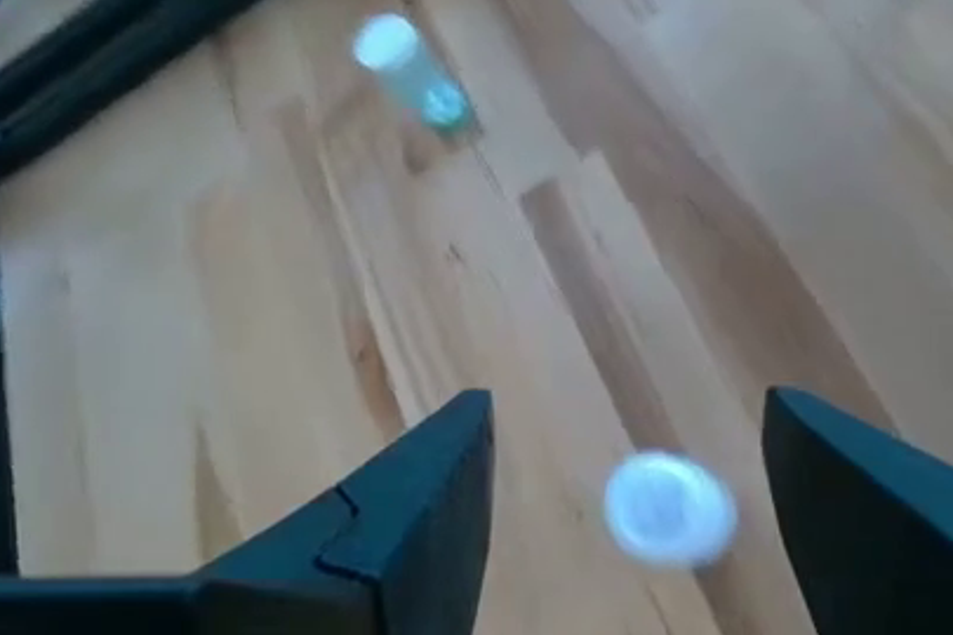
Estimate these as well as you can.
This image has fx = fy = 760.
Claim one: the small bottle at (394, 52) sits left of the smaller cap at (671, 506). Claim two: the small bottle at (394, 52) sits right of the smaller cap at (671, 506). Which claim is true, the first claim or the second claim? the first claim
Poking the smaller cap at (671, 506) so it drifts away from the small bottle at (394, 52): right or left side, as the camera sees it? left
